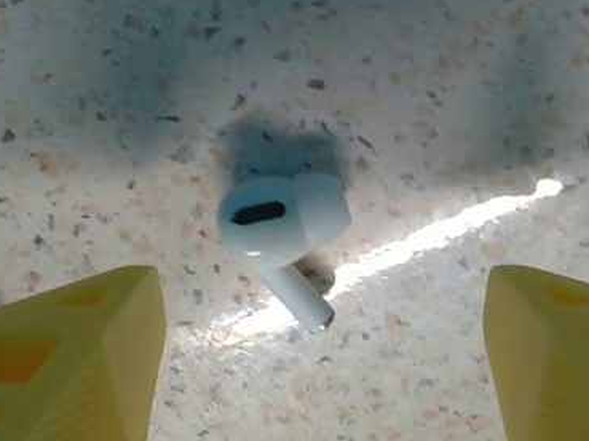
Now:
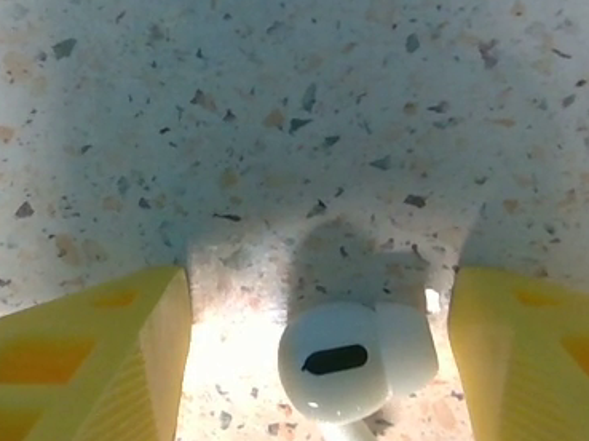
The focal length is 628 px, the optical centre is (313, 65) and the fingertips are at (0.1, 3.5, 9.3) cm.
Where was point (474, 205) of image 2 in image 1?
[365, 81]
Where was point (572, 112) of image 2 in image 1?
out of view
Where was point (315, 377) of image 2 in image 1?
[243, 228]
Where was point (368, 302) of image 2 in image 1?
[289, 174]
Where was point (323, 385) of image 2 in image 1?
[251, 235]
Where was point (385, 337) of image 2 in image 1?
[302, 196]
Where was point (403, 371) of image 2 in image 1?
[318, 221]
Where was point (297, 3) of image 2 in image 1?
out of view
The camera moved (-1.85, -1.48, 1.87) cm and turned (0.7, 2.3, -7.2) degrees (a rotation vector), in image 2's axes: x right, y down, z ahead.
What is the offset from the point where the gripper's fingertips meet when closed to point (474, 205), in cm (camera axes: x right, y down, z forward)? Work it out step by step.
Same point in image 1: (365, 81)
Lens distortion: small
With the camera's turn undone = (365, 81) rotated by (-0.7, -2.3, 7.2) degrees = (337, 93)
Parallax in x = 337 - 474 = -137 px
Pixels from centre = 337 - 313 = 24 px
Depth = (focal length × move right - pixels from centre × move ahead) / parallax = (628 × (-1.85) - 24 × 1.87) / (-137) = (-1161.8 - 44.88) / (-137) = -1206.68 / (-137) = 8.8 cm
Right of the camera = (x - centre x) × depth / focal length = (474 - 313) × 8.8 / 628 = 2.3 cm
Down from the camera = (y - centre y) × depth / focal length = (205 - 65) × 8.8 / 628 = 2.0 cm
Offset = (right, down, depth) - fingertips = (2.3, 2.0, 8.8) - (0.1, 3.5, 9.3) = (2.2, -1.5, -0.5) cm
Between the fingers? maybe
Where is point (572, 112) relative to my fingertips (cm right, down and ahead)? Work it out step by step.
Same point in image 1: out of view, so can't triangulate
Depth ≈ 8.3 cm
Right of the camera = (x - centre x) × depth / focal length = (572 - 313) × 8.3 / 628 = 3.4 cm
Down from the camera = (y - centre y) × depth / focal length = (112 - 65) × 8.3 / 628 = 0.6 cm
Offset = (right, down, depth) - fingertips = (3.4, 0.6, 8.3) - (0.1, 3.5, 9.3) = (3.3, -2.9, -1.0) cm
Between the fingers? no
